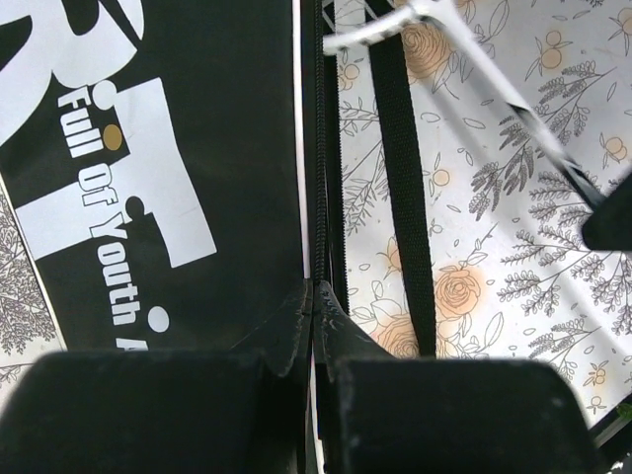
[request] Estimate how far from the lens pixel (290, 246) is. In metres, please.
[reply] 0.192 m.
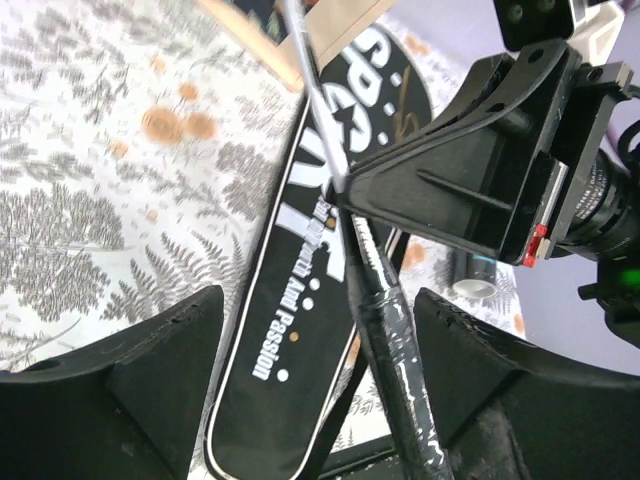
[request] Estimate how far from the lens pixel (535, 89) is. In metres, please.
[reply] 0.173 m.
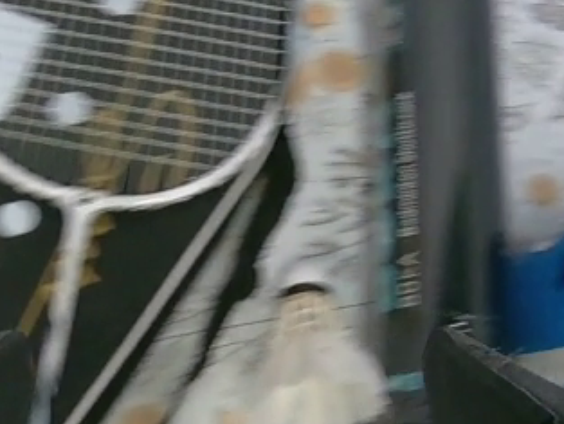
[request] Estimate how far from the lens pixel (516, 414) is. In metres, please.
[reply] 0.103 m.
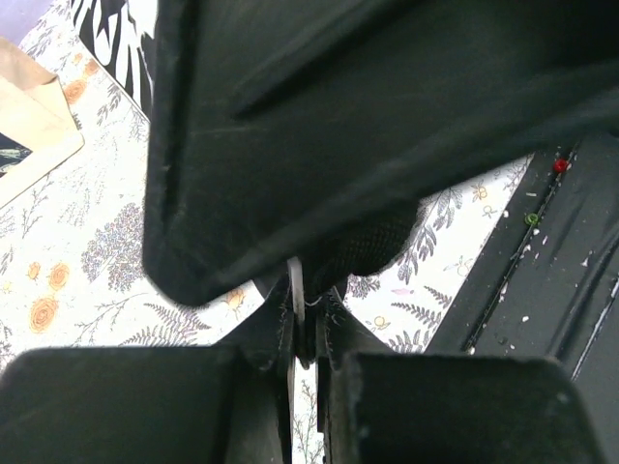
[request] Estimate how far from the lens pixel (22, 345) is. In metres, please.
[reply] 0.382 m.
